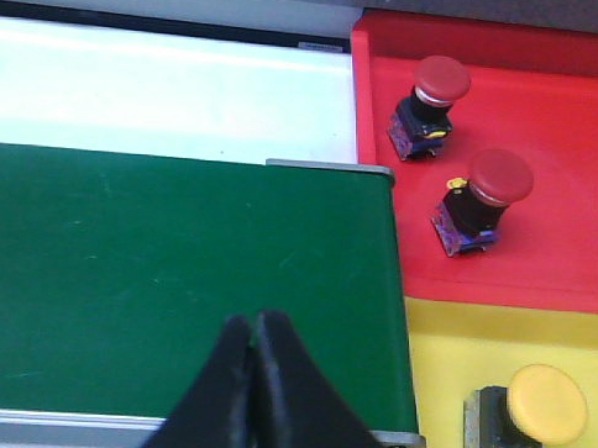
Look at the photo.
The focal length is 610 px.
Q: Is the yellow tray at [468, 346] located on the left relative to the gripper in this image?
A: No.
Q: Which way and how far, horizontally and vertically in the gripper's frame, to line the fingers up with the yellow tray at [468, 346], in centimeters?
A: 13 right, 15 down
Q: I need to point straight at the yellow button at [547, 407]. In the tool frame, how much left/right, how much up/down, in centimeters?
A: 13 right, 12 down
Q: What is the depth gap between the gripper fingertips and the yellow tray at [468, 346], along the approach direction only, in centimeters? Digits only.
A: 23
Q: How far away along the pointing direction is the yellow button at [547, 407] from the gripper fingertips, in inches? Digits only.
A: 5
